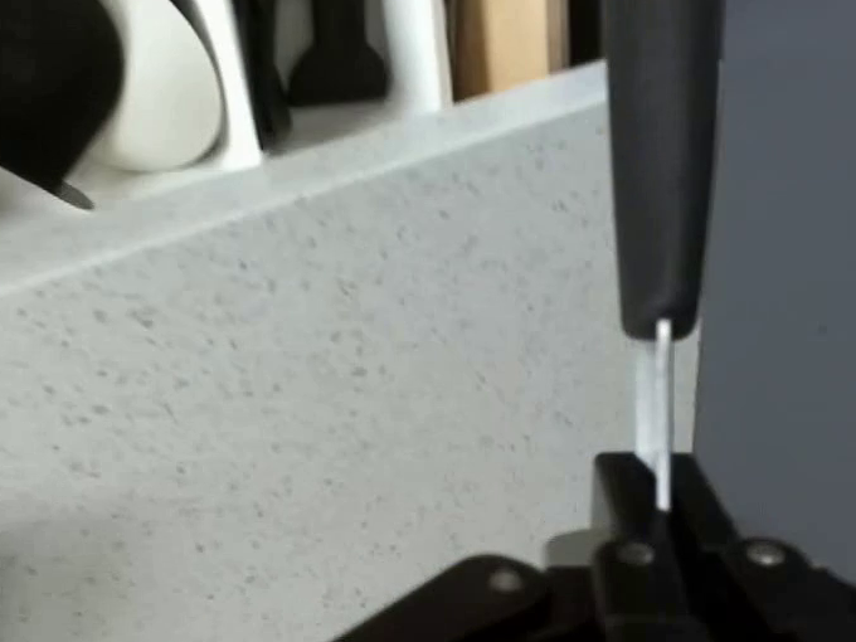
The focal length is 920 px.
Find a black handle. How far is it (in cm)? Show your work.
Location: (651, 256)
Edges: (612, 148), (713, 148)
Size in pixels = 713 − 612 = 101 px
Physical size ≈ 1.5 cm
Depth = focal length × physical size ÷ size in pixels = 920 × 1.5 ÷ 101 = 13.7 cm
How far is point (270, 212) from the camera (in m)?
0.303
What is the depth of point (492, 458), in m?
0.414
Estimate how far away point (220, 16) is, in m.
0.373
